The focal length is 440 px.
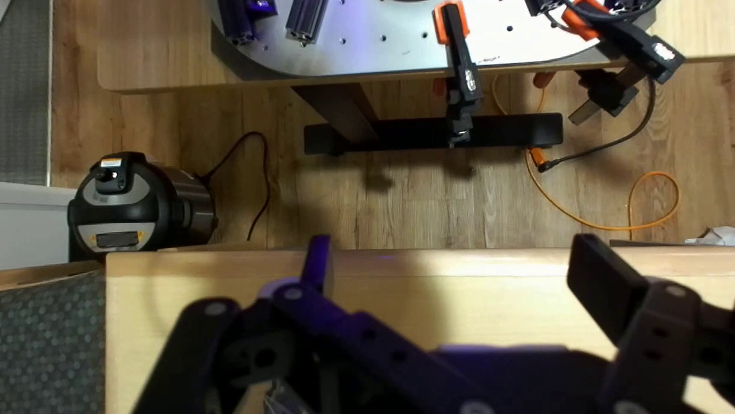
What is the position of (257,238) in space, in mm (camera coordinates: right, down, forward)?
(-326, 94, 1301)

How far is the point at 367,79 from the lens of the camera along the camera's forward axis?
17.96 inches

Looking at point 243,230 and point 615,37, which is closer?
point 615,37

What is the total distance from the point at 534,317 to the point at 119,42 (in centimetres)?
51.9

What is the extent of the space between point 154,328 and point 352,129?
1.978 ft

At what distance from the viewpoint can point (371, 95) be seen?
1255mm

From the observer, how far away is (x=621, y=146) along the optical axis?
117.0cm

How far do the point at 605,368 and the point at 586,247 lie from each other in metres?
0.070

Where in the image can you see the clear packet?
(285, 406)

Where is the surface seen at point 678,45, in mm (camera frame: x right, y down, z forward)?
(289, -150, 406)

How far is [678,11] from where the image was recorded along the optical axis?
1.334ft

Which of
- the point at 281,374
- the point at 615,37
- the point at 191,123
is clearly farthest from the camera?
the point at 191,123

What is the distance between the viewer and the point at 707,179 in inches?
44.72

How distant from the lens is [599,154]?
3.862 feet

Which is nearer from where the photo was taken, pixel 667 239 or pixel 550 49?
pixel 550 49

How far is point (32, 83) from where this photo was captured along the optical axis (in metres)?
1.423

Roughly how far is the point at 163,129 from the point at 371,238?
72.4cm

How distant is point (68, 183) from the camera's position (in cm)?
140.1
